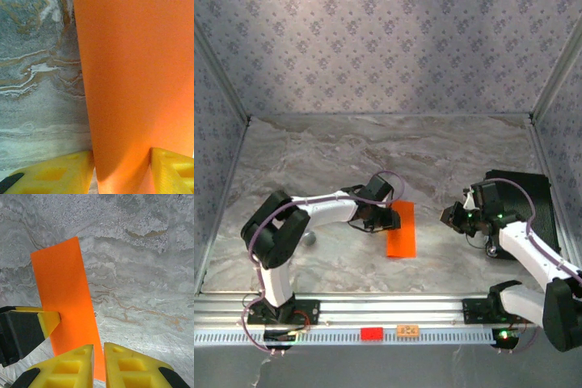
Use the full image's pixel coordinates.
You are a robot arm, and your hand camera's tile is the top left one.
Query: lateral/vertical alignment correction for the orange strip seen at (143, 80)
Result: The offset is 1.2 cm to the right and 4.4 cm up.
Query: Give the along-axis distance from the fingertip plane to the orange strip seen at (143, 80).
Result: 0.9 cm forward.
